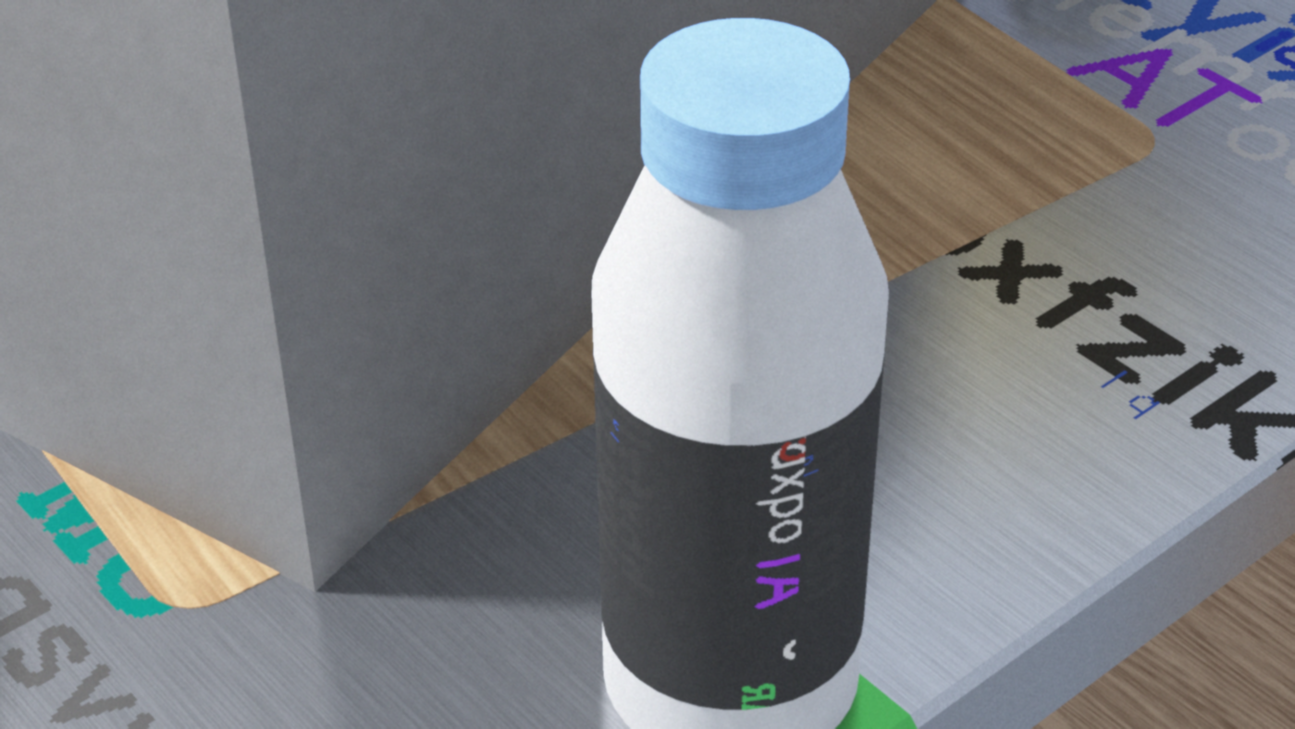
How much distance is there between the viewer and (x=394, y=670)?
0.414 metres

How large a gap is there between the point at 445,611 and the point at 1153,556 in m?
0.134

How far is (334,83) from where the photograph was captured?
0.376 m

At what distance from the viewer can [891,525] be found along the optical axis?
441 mm

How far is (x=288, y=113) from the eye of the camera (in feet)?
1.207

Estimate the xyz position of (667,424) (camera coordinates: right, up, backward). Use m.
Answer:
(0.003, -0.009, -0.348)

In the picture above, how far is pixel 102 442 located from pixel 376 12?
114mm

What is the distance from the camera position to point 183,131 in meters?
0.370

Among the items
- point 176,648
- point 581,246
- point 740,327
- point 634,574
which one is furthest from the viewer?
point 581,246

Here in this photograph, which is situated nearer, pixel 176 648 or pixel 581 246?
pixel 176 648

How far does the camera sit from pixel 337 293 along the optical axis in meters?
0.399

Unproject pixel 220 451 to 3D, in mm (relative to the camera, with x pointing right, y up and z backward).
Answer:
(-78, -16, -420)

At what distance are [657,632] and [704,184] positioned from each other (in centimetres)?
8.8

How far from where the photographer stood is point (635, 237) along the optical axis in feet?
1.121

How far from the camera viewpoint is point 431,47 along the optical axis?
15.58 inches

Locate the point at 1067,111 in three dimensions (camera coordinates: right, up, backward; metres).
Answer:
(0.099, 0.060, -0.544)

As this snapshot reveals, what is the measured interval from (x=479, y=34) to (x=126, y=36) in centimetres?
6.8

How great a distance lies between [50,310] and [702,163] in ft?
0.514

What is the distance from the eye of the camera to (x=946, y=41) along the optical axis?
567mm

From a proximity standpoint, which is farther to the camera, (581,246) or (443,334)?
(581,246)

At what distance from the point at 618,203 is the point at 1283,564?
1080 millimetres

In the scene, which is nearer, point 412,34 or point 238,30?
point 238,30

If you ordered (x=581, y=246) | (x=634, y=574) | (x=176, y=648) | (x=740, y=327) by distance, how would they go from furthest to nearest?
(x=581, y=246) > (x=176, y=648) > (x=634, y=574) > (x=740, y=327)
